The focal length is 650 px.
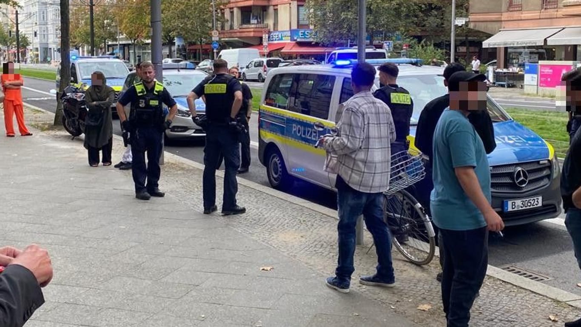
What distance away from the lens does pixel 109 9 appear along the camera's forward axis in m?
74.7

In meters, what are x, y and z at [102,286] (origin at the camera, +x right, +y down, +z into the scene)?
(-1.48, 0.97, 5.14)

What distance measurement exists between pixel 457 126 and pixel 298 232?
3.34 metres

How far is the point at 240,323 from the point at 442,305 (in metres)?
1.46

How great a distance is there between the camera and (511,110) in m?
21.2

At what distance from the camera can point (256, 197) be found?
859 cm

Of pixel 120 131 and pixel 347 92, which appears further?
pixel 120 131

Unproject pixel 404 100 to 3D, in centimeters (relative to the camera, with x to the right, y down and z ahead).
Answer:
(114, -63, 654)

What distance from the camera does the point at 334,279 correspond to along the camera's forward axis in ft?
16.8

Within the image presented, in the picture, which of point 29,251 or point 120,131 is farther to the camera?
point 120,131

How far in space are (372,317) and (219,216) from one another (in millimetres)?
3232

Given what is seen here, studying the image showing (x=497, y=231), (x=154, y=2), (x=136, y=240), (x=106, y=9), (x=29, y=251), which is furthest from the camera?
(x=106, y=9)

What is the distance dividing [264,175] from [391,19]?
1551 inches

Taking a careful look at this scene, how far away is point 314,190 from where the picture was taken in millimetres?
9578

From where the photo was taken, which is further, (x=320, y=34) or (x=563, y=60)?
(x=320, y=34)

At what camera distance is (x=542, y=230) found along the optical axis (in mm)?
7340

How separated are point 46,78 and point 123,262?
47.9m

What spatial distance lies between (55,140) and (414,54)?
1237 inches

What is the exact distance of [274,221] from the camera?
729 centimetres

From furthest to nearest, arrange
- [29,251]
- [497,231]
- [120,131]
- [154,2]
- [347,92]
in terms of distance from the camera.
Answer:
[120,131]
[154,2]
[347,92]
[497,231]
[29,251]

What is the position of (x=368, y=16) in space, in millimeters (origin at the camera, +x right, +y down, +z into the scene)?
(5718, -10692, 47562)

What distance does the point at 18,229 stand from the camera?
22.3 ft

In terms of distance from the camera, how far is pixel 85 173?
1027 centimetres
